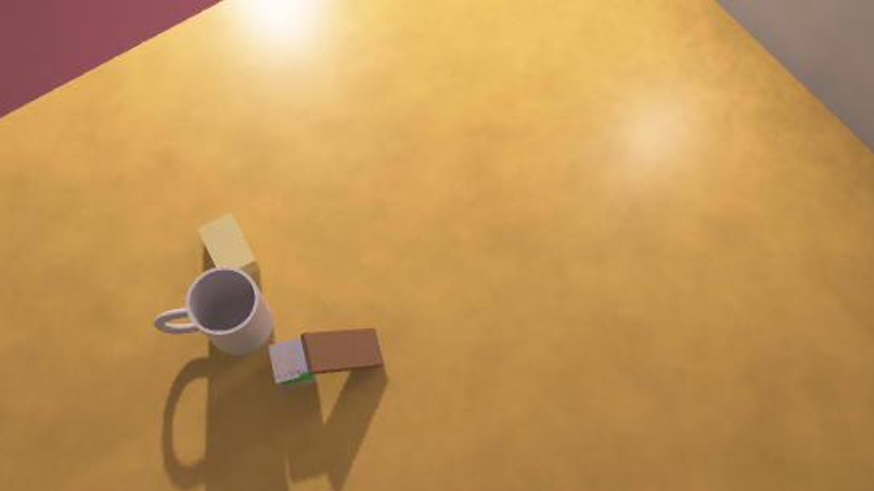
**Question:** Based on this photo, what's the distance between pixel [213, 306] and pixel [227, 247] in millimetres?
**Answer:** ~68 millimetres

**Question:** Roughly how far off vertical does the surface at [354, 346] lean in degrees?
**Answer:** ~58°

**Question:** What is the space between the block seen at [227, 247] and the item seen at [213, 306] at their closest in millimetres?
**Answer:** ~14 millimetres

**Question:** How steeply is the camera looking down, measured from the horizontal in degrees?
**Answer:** ~67°

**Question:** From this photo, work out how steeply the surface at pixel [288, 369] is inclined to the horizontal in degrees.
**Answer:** ~1°

